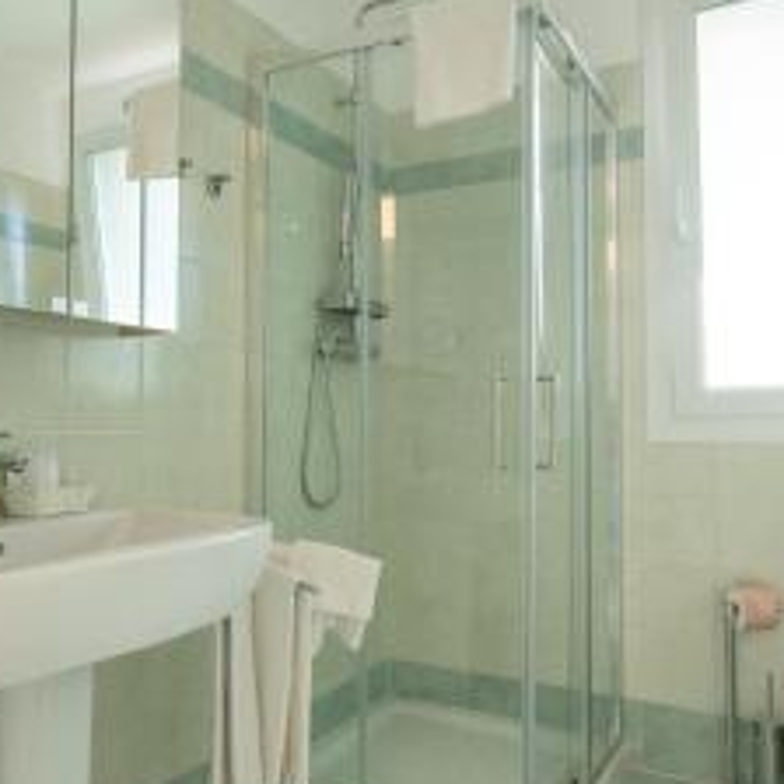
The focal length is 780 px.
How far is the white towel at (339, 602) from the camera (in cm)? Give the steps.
Opposite edges: (351, 548), (351, 651)
Real span ≈ 20.8 cm
Span in the image = 651 − 548 = 103 px
Depth = focal length × real span / span in the image = 780 × 20.8 / 103 = 157.5 cm
